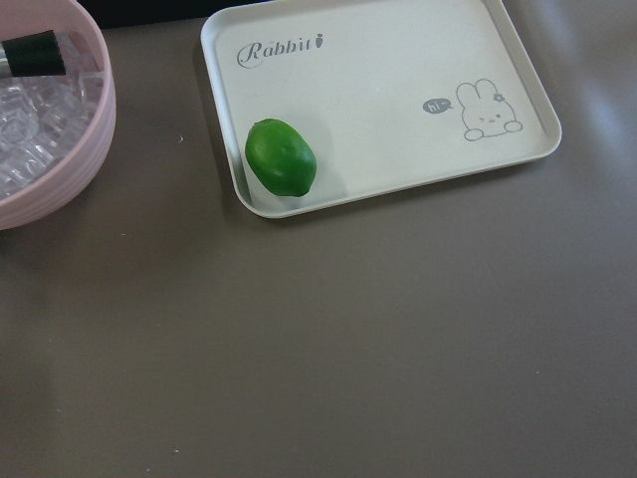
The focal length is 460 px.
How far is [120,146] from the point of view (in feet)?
1.319

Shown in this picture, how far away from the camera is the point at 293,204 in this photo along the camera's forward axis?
395mm

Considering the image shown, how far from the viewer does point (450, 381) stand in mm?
362

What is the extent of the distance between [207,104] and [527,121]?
0.991ft

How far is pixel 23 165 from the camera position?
0.311m

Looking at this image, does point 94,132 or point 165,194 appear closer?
point 94,132

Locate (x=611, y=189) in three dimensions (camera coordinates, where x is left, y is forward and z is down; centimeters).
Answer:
(-27.2, 42.9, -4.8)

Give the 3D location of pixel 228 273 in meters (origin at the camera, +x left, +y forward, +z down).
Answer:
(0.073, 0.375, 0.026)

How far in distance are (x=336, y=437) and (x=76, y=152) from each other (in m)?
0.267

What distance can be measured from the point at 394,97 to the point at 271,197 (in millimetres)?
157

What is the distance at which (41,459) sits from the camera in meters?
0.322

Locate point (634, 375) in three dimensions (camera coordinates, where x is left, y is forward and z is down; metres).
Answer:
(-0.257, 0.375, 0.109)

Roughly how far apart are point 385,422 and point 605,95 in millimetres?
387

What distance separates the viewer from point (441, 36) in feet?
1.535

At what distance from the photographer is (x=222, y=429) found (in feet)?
1.108

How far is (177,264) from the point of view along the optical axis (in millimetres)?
374

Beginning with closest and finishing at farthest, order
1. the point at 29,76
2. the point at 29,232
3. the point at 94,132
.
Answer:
the point at 94,132 → the point at 29,76 → the point at 29,232

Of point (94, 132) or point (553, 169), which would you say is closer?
point (94, 132)

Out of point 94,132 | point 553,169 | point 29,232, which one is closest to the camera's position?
point 94,132

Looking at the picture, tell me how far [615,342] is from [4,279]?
1.622 ft

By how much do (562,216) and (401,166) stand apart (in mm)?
152

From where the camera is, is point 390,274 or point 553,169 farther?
point 553,169

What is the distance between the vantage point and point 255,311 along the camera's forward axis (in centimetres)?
36.7
